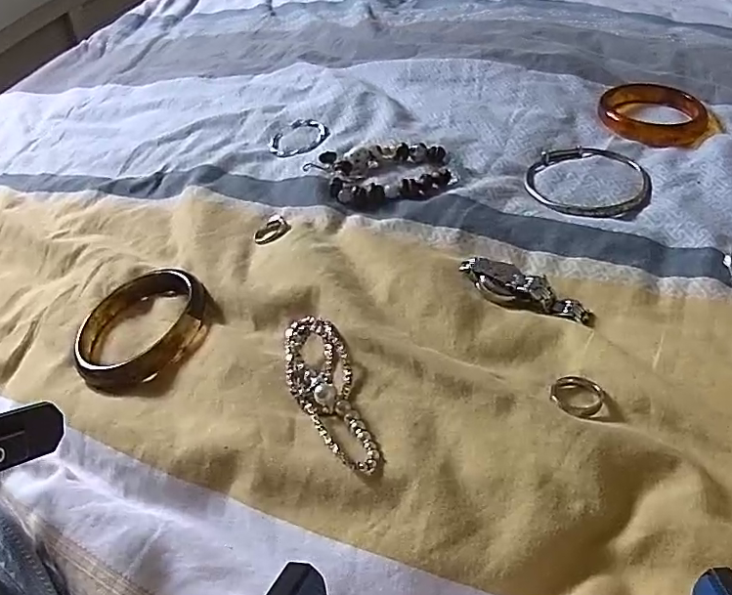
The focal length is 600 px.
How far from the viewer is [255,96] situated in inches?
19.74

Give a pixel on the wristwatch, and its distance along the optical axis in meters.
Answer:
(526, 288), 0.263 meters

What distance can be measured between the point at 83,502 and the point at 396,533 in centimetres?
13.4

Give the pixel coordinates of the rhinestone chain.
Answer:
[330,391]

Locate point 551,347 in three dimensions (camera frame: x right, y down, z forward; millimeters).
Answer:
(76, 20, 238)

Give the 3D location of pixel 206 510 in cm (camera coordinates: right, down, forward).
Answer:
(-6.2, 7.5, 21.0)

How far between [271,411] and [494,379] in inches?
3.44

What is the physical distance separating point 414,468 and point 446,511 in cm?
2.0

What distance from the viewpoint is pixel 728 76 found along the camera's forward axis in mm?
404

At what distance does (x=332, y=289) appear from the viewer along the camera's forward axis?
27.6 cm

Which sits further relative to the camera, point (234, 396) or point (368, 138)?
point (368, 138)

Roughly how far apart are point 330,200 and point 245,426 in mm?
156

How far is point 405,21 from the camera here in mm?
600

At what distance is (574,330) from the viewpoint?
0.241m

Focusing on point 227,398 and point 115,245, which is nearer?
point 227,398

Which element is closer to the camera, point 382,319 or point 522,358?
point 522,358

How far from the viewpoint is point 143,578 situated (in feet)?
0.612

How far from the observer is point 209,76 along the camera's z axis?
590 millimetres

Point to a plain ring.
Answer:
(577, 396)

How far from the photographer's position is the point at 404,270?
0.282 metres
